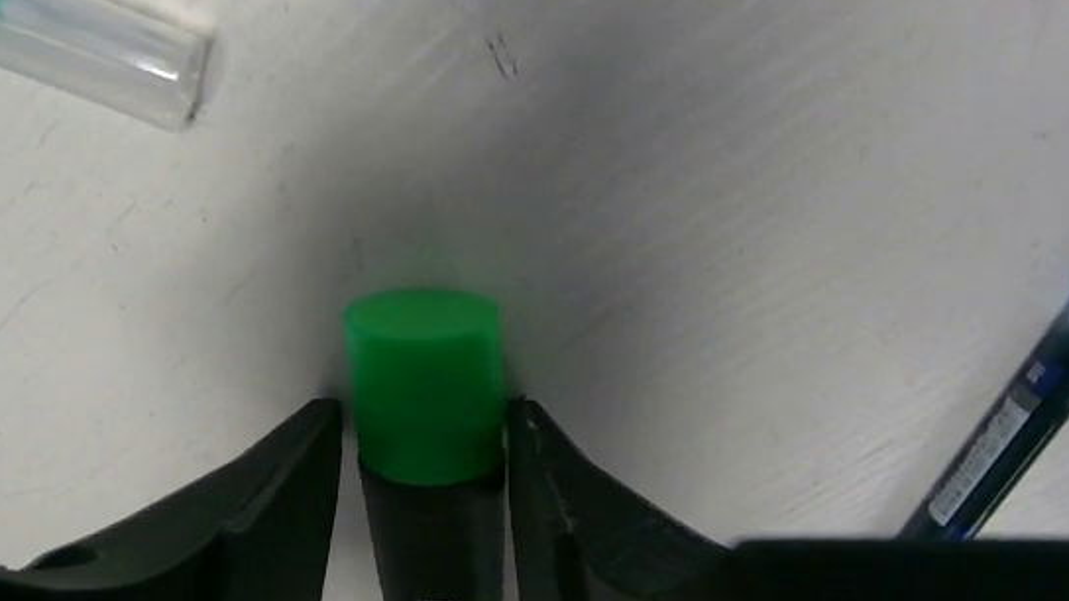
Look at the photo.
The true width of the green cap is 1.1 inches.
The image puts the blue pen at a depth of 5.7 inches.
Measured in 3D, the distance from the green cap at x=421, y=382 to the blue pen at x=1005, y=429 is 4.4 inches.
